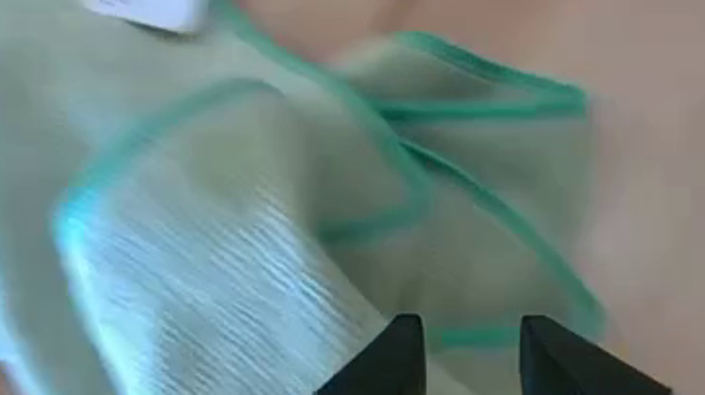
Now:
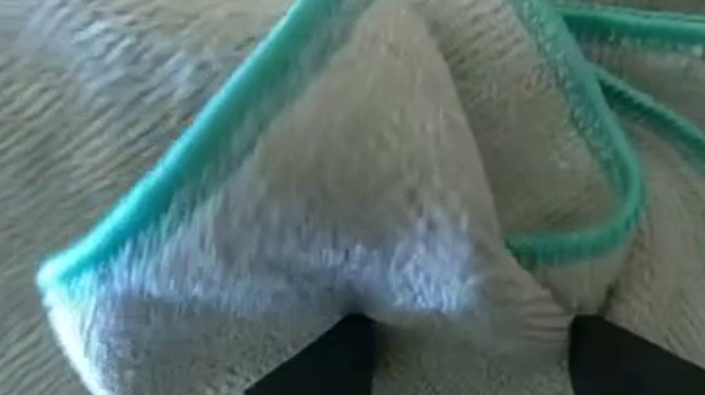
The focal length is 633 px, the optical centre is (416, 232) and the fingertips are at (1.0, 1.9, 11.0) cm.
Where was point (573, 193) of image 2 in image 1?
[388, 197]
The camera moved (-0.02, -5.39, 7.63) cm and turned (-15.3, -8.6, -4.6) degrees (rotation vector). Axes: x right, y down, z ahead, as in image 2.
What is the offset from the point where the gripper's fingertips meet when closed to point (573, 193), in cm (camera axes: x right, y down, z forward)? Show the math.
In image 1: (388, 197)
Lens distortion: small
Corrected for the turn = (388, 197) rotated by (15.3, 8.6, 4.6) degrees = (495, 21)
Shift in y = 21 − 193 = -172 px
Pixels from centre = 21 − 232 = -211 px
Depth = (focal length × move down − pixels from centre × move ahead) ÷ shift = (633 × (-5.39) − (-211) × 7.63) ÷ (-172) = (-3411.87 − (-1609.93)) ÷ (-172) = -1801.94 ÷ (-172) = 10.5 cm
Right of the camera = (x − centre x) × depth ÷ focal length = (573 − 416) × 10.5 ÷ 633 = 2.6 cm
Down from the camera = (y − centre y) × depth ÷ focal length = (193 − 232) × 10.5 ÷ 633 = -0.6 cm
Offset = (right, down, depth) − fingertips = (2.6, -0.6, 10.5) − (1.0, 1.9, 11.0) = (1.6, -2.5, -0.5) cm
Would closing now pinch that exact spot? no
